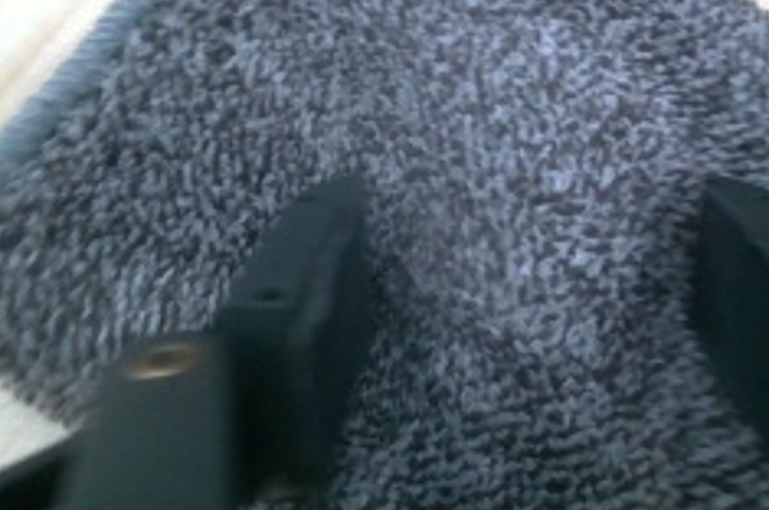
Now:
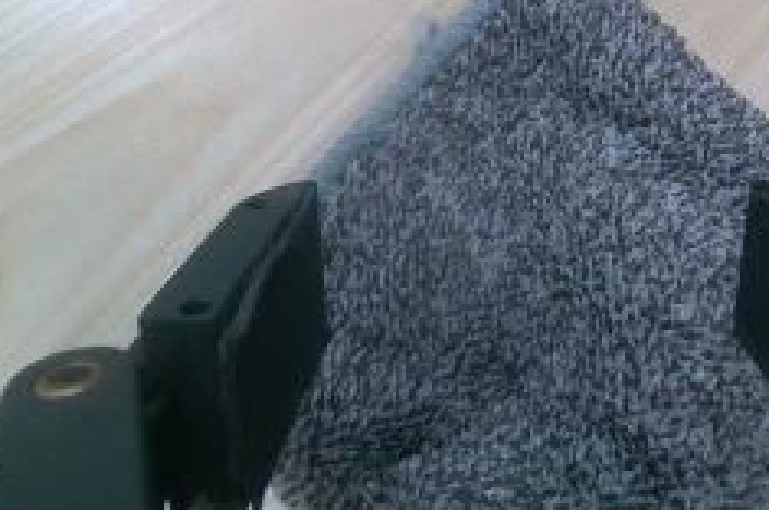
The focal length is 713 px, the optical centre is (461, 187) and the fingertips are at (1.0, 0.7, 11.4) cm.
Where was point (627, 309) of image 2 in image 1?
[490, 183]
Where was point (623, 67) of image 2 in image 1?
out of view
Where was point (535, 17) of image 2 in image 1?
out of view
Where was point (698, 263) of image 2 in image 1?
[579, 116]
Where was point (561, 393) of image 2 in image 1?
[419, 296]
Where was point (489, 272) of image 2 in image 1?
[326, 156]
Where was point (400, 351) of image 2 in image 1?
[222, 265]
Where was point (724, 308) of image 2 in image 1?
[613, 171]
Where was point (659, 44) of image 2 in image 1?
out of view
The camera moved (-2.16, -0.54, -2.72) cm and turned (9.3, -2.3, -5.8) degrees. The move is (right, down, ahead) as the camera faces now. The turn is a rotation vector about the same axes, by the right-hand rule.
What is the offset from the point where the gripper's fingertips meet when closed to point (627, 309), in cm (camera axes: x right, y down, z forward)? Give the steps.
In image 1: (490, 183)
Lens distortion: small
With the camera's turn undone = (490, 183) rotated by (-9.3, 2.3, 5.8) degrees = (514, 304)
Parallax in x = 514 − 627 = -113 px
Pixels from centre = 514 − 461 = 53 px
Depth = (focal length × move right − pixels from centre × move ahead) / parallax = (713 × (-2.16) − 53 × (-2.72)) / (-113) = (-1540.08 − (-144.16)) / (-113) = -1395.92 / (-113) = 12.4 cm
Right of the camera = (x − centre x) × depth / focal length = (627 − 461) × 12.4 / 713 = 2.9 cm
Down from the camera = (y − centre y) × depth / focal length = (309 − 187) × 12.4 / 713 = 2.1 cm
From the fingertips = (right, down, depth) − fingertips = (2.9, 2.1, 12.4) − (1.0, 0.7, 11.4) = (1.9, 1.4, 1.0) cm
Would closing now pinch that exact spot? maybe
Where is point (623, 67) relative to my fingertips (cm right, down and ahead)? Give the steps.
In image 1: out of view, so can't triangulate
Depth by eye ≈ 14.6 cm
Right of the camera = (x − centre x) × depth / focal length = (623 − 461) × 14.6 / 713 = 3.3 cm
Down from the camera = (y − centre y) × depth / focal length = (67 − 187) × 14.6 / 713 = -2.5 cm
From the fingertips = (right, down, depth) − fingertips = (3.3, -2.5, 14.6) − (1.0, 0.7, 11.4) = (2.3, -3.2, 3.2) cm
Would closing now pinch that exact spot? no
